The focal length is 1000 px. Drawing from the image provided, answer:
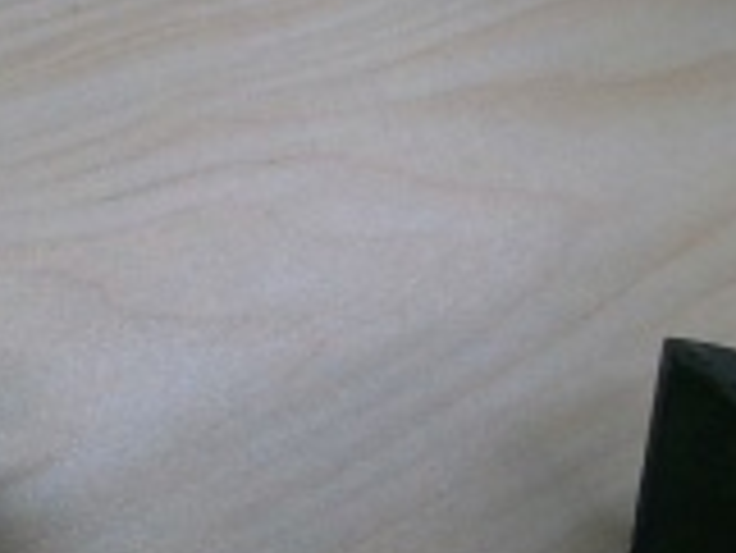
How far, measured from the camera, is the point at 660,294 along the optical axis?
0.416ft

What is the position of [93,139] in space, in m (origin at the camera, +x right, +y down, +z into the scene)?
(-0.036, -0.018, 0.129)

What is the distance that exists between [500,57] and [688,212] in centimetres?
3.4

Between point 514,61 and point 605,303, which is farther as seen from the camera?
point 514,61

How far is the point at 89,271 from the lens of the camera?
0.118 m

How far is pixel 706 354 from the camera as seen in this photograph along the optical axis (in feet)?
0.282

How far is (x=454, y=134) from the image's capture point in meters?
0.137

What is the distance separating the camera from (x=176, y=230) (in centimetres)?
12.3

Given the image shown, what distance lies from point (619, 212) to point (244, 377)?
0.053 m

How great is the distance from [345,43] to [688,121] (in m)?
0.047

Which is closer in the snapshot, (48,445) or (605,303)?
(48,445)

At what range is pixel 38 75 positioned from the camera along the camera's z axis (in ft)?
0.440

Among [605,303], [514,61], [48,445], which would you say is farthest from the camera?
[514,61]

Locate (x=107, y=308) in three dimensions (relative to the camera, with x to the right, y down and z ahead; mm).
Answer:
(-31, 4, 115)

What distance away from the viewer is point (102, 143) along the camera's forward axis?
12.9 cm

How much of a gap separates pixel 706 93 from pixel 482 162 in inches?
1.36

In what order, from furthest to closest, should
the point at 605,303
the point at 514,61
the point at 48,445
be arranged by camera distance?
1. the point at 514,61
2. the point at 605,303
3. the point at 48,445

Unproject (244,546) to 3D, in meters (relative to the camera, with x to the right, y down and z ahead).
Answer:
(-0.013, 0.028, 0.102)

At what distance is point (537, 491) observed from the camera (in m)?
0.110

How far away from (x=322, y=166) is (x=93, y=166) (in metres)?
0.030

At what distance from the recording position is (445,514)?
107 mm

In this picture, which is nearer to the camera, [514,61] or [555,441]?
[555,441]
